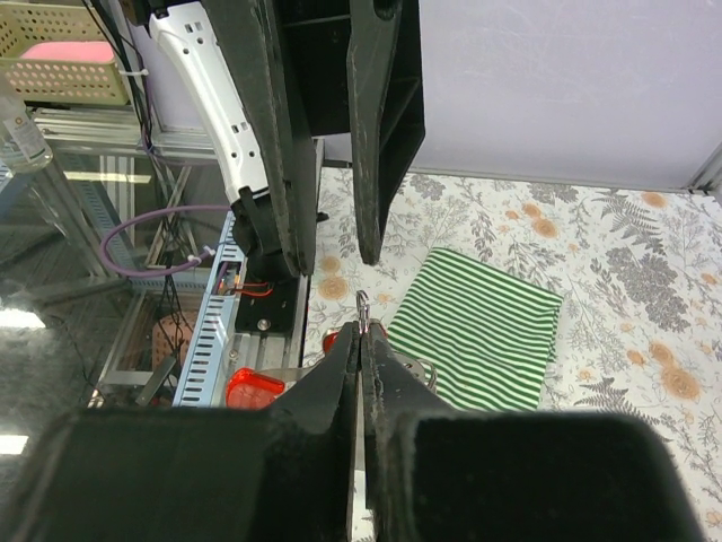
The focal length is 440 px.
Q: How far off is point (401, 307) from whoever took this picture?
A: Around 56.6 centimeters.
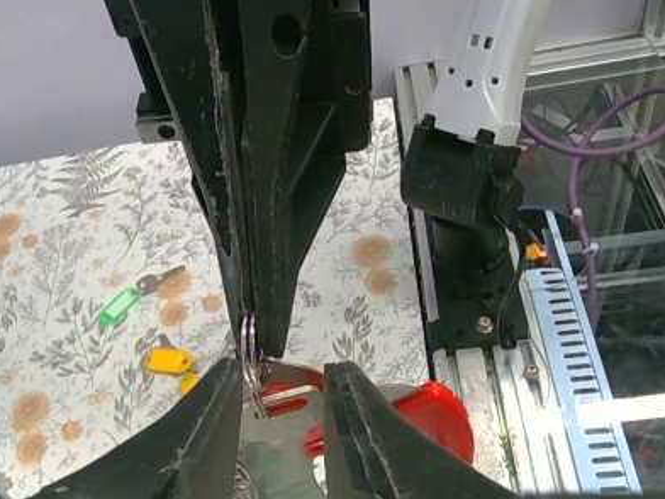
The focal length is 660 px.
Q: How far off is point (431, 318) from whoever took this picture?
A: Around 58.3 centimeters.
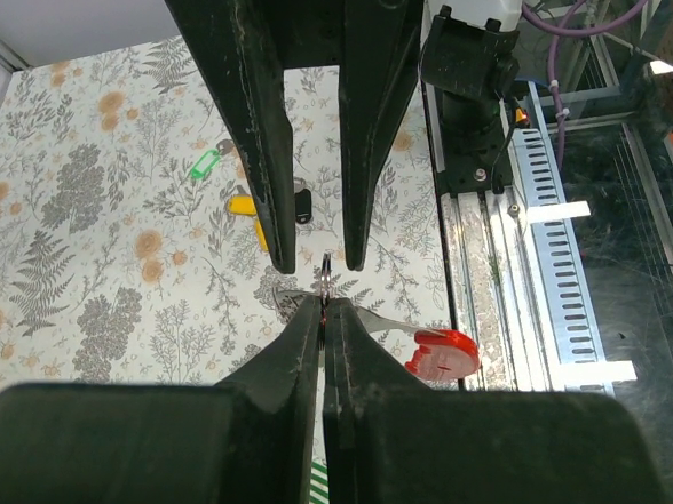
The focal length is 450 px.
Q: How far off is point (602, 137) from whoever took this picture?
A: Around 49.7 centimeters.
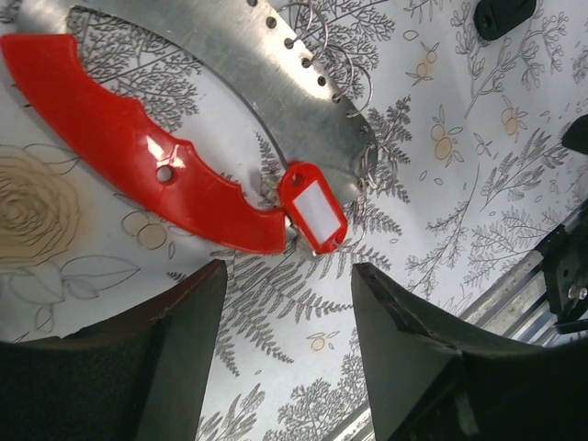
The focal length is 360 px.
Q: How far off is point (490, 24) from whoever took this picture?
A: Around 18.9 centimeters.
